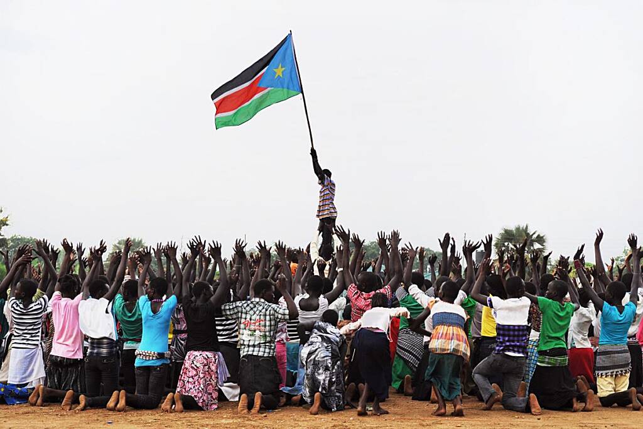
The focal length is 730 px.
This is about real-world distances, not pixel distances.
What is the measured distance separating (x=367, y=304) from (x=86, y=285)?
3.52 meters

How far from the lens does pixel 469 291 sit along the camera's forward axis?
9703mm

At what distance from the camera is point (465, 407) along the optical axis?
919 cm

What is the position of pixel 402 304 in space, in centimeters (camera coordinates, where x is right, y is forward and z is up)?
(113, 1011, -126)

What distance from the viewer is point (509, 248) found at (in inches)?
1177

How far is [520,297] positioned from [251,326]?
323cm

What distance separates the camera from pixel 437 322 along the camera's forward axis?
339 inches

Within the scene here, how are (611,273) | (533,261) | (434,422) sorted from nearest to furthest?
(434,422) → (533,261) → (611,273)

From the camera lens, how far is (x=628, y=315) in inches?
353

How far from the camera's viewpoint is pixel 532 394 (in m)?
8.79

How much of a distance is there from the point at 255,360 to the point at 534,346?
345 centimetres

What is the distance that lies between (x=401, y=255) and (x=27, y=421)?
7445mm

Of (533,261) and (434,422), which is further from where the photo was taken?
(533,261)

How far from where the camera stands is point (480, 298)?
28.8 ft

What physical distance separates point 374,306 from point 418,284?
5.29 ft

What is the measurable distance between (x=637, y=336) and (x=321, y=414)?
445 centimetres

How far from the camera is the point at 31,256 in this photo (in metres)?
8.97

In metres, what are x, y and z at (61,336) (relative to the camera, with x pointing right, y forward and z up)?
(-3.27, 9.15, -1.54)

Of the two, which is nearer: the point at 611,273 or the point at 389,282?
the point at 389,282

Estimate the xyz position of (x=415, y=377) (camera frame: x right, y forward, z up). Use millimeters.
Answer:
(1349, 10445, -2336)

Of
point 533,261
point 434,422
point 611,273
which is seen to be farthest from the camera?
point 611,273

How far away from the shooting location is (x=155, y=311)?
8.69m

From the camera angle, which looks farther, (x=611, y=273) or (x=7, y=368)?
(x=611, y=273)
